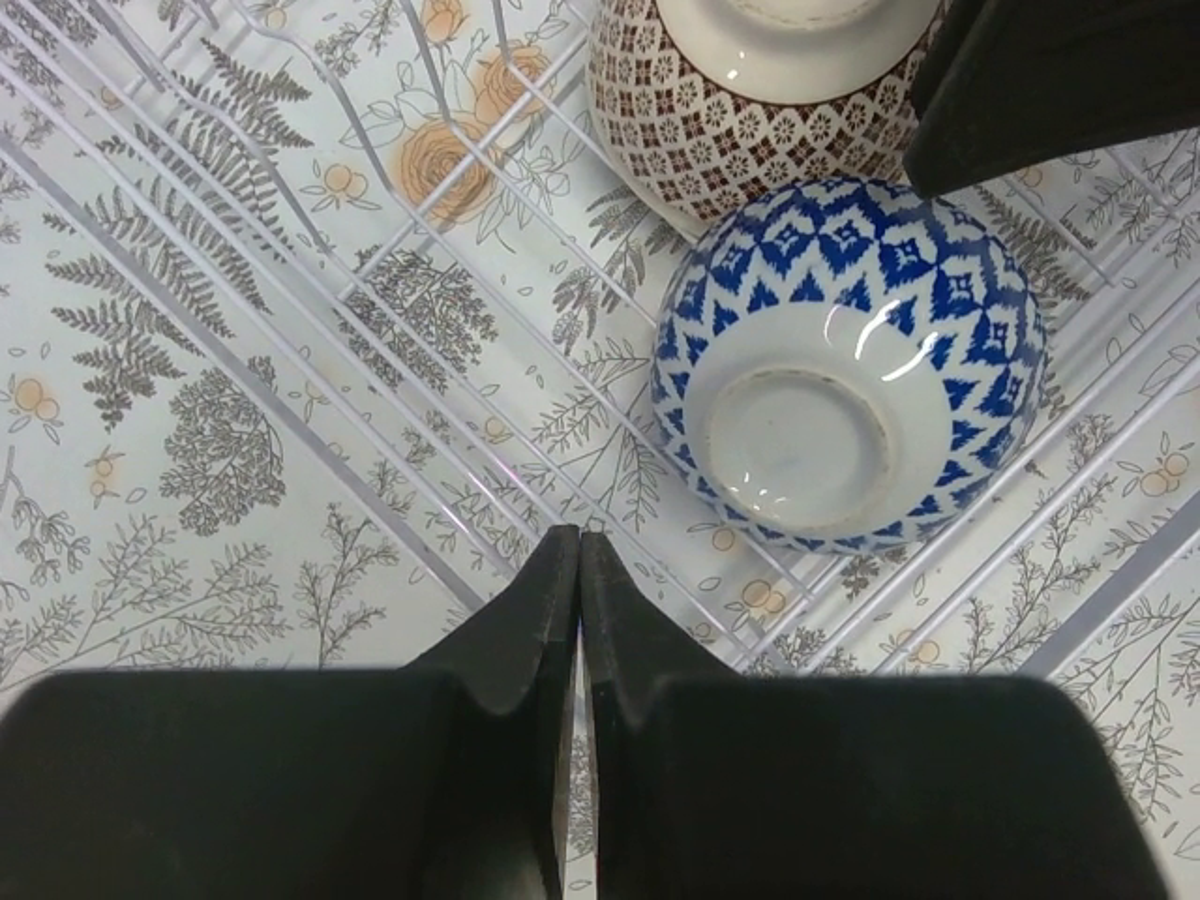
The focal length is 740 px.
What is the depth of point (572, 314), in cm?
27.9
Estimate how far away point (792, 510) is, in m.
0.20
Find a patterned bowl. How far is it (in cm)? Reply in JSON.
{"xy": [852, 347], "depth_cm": 17.7}
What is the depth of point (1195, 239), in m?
0.26
